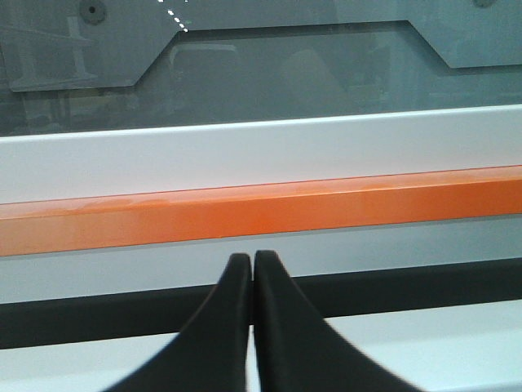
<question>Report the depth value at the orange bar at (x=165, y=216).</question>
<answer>0.220 m</answer>
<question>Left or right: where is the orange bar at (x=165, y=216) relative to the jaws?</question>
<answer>Left</answer>
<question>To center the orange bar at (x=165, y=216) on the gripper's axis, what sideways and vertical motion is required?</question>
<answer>Left: 0.046 m, then down: 0.028 m</answer>
